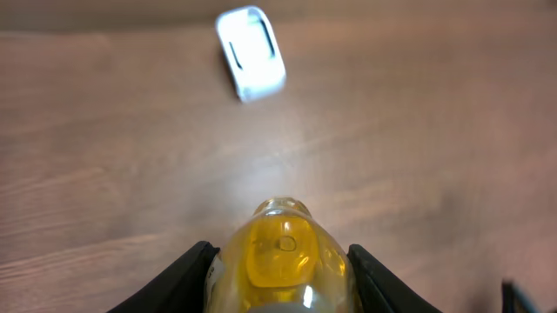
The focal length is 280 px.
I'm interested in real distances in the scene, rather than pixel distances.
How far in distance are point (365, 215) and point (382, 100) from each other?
0.243 metres

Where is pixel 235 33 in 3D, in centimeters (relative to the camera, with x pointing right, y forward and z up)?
(-7.3, 46.8, 20.6)

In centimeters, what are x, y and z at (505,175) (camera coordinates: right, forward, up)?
(48.9, 60.6, -3.9)

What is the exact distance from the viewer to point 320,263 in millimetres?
79

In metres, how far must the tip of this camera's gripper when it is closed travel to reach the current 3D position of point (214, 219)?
0.406

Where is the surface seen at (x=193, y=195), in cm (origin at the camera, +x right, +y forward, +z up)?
(-14.6, 48.3, -6.5)

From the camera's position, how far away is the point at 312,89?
56.9cm

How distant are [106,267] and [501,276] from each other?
0.718m

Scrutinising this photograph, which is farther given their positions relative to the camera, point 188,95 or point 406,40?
point 406,40

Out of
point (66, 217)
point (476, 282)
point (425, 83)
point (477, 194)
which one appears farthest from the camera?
point (425, 83)

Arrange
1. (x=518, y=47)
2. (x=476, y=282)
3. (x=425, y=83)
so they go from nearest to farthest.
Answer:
(x=476, y=282) → (x=425, y=83) → (x=518, y=47)

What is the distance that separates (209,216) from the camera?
479 mm

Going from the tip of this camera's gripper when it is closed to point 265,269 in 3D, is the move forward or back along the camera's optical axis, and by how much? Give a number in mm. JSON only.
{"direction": "back", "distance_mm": 20}

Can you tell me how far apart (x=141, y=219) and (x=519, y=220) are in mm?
739

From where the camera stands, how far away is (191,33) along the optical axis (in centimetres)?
55.0

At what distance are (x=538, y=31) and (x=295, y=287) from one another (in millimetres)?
996

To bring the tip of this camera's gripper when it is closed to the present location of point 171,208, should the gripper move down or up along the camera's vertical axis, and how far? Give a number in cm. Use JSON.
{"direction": "down", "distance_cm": 5.1}

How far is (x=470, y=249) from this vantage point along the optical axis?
552 millimetres

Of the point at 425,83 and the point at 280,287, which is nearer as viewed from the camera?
the point at 280,287

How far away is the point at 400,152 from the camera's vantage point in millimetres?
572

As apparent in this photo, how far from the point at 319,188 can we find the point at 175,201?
0.838 ft

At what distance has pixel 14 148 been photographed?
1.474ft

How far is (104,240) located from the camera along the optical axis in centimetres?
44.2

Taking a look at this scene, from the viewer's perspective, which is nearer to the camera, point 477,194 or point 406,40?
point 477,194

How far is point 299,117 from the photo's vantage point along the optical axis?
55.0 cm

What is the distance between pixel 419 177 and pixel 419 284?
7.95 inches

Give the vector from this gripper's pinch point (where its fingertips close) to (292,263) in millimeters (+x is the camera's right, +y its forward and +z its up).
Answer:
(5, -19, 5)
